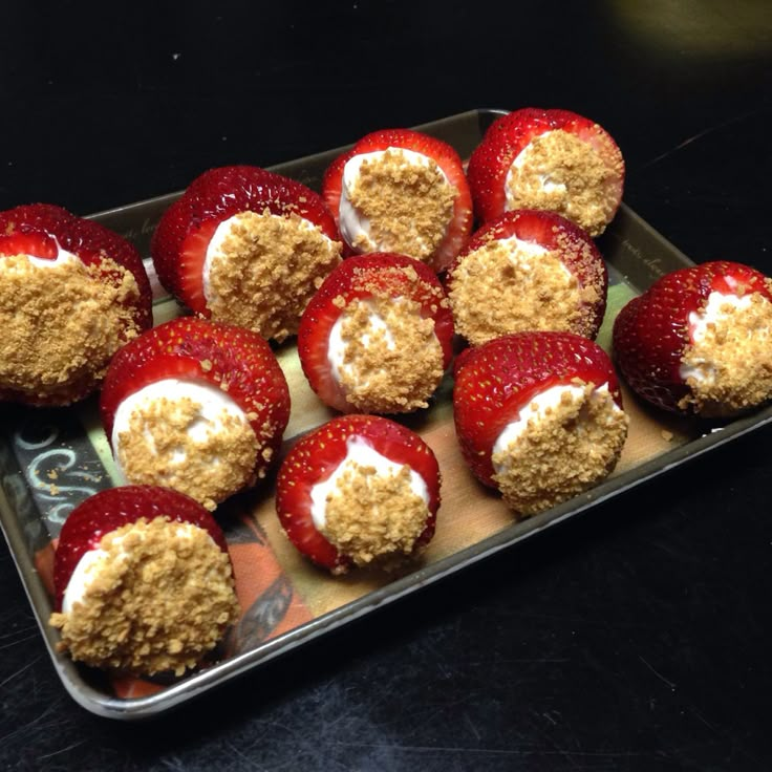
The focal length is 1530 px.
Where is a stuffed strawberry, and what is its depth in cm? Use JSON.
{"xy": [196, 409], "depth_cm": 34.4}
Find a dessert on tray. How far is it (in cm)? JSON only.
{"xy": [143, 582], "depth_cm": 31.5}
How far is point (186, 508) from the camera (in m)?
0.329
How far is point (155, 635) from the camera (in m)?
0.318
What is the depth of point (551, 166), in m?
0.411
